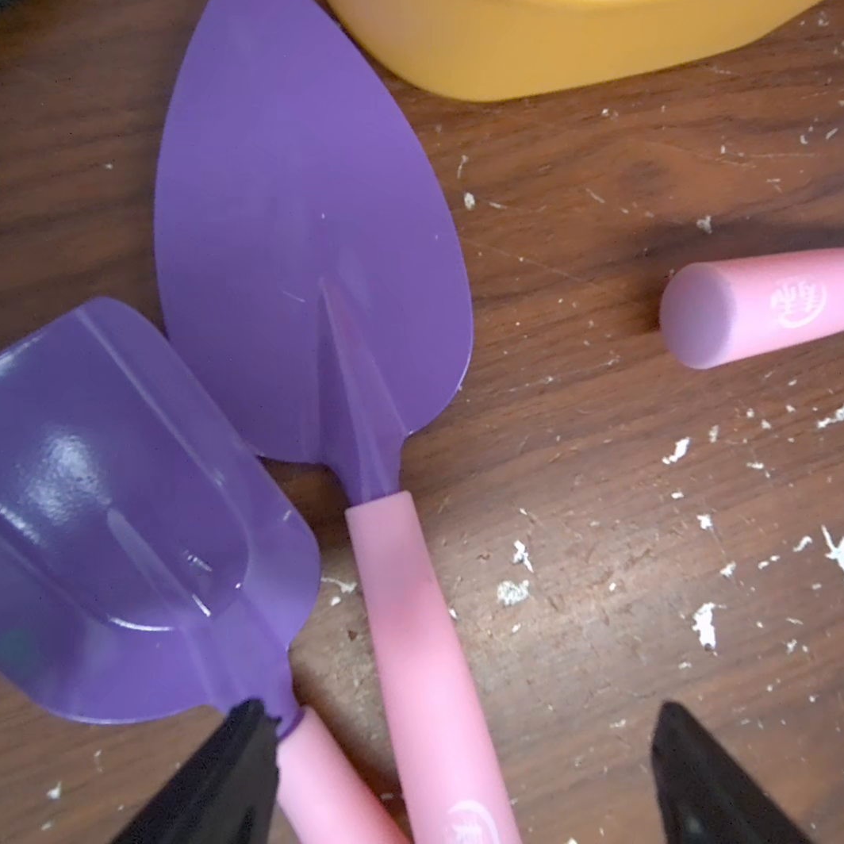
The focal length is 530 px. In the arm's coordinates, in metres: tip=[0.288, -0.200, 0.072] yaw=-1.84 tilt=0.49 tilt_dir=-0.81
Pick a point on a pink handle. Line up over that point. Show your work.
Pink handle: pixel (441, 739)
Spot straight below the gripper: (419, 628)
Error right in the image ≈ 0.004 m
Error up in the image ≈ -0.022 m
Image right, in the arm's axes = (cos(yaw), sin(yaw)) = (cos(-1.84), sin(-1.84)) = (-0.266, -0.964)
Image up, in the arm's axes = (-sin(yaw), cos(yaw)) = (0.964, -0.266)
Move = error right × image right + error up × image up = 0.004 × (-0.266, -0.964) + (-0.022) × (0.964, -0.266) = (-0.022, 0.002) m
Target = tip + move = (0.288, -0.200) + (-0.022, 0.002) = (0.266, -0.198) m
Distance to move = √((-0.022)² + 0.002²) = 0.022 m
Lined up before moving (within 0.02 m)? 0.022 ≥ 0.02, so no
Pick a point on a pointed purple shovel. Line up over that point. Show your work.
Pointed purple shovel: pixel (314, 290)
Spot straight below the gripper: (419, 628)
Error right in the image ≈ -0.023 m
Error up in the image ≈ 0.075 m
Image right, in the arm's axes = (cos(yaw), sin(yaw)) = (cos(-1.84), sin(-1.84)) = (-0.266, -0.964)
Image up, in the arm's axes = (-sin(yaw), cos(yaw)) = (0.964, -0.266)
Move = error right × image right + error up × image up = -0.023 × (-0.266, -0.964) + 0.075 × (0.964, -0.266) = (0.078, 0.002) m
Target = tip + move = (0.288, -0.200) + (0.078, 0.002) = (0.366, -0.198) m
Distance to move = √(0.078² + 0.002²) = 0.078 m
Lined up before moving (within 0.02 m)? 0.078 ≥ 0.02, so no
